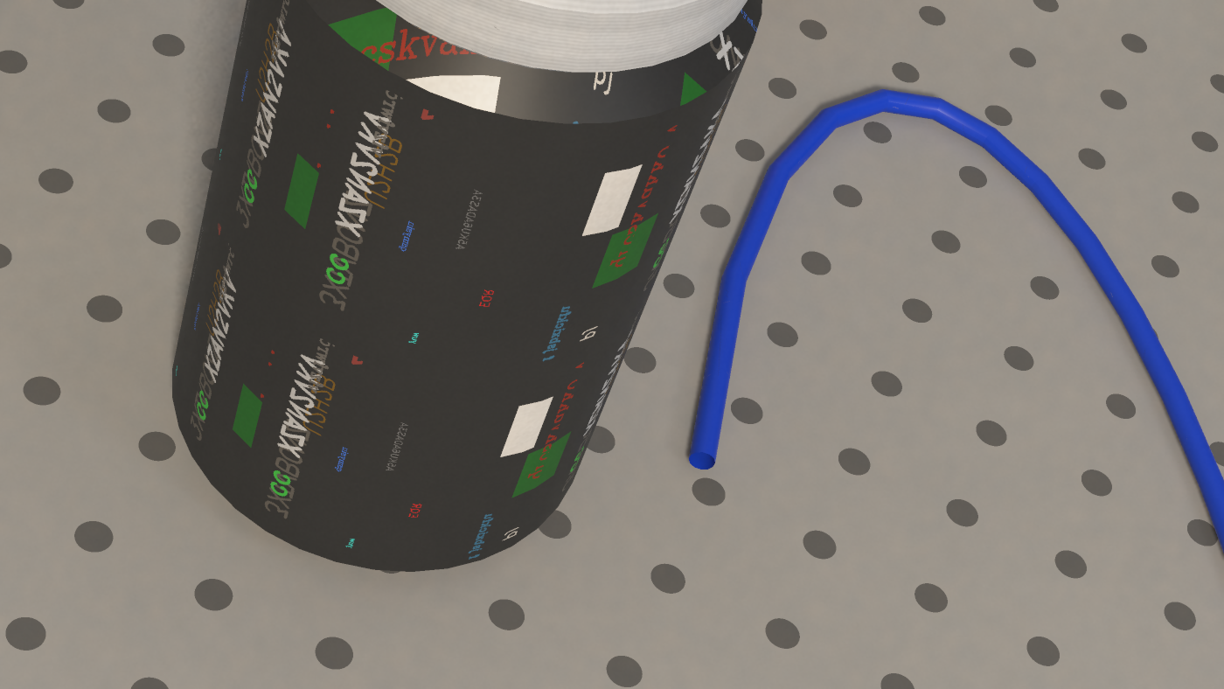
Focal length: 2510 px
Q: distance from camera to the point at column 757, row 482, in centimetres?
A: 46.5 cm
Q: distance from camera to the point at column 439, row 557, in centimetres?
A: 42.3 cm
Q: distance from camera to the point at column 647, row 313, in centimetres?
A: 48.5 cm
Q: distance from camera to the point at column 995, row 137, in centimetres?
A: 53.8 cm
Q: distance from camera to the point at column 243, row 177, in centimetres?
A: 38.0 cm
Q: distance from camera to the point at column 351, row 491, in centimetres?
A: 40.7 cm
